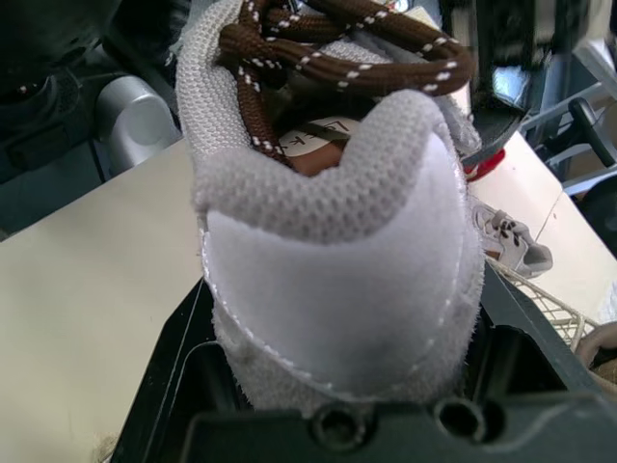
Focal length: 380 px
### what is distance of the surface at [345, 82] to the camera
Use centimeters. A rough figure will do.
6 centimeters

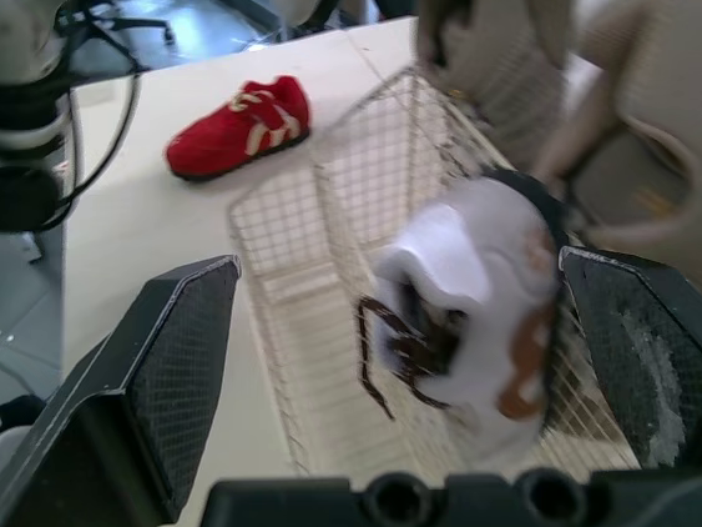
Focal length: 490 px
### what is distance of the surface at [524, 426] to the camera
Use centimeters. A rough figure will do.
18 centimeters

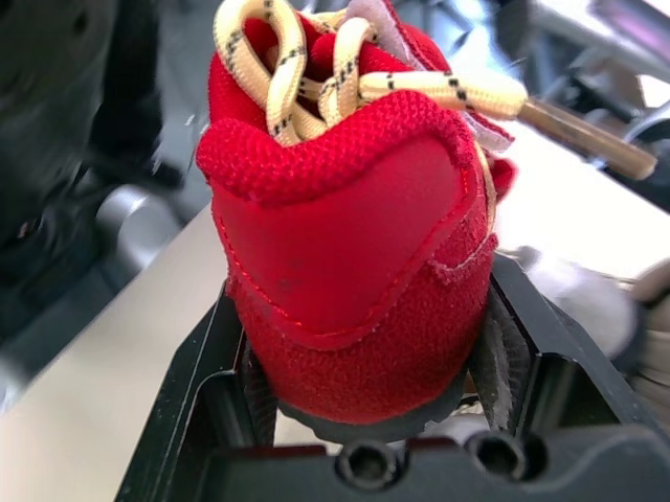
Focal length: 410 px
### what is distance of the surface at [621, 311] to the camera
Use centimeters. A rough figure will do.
18 centimeters

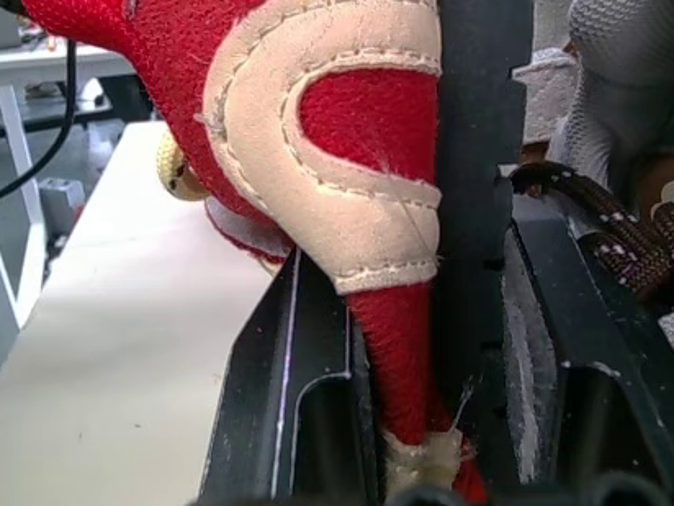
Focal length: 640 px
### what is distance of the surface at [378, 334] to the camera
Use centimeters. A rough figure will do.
7 centimeters

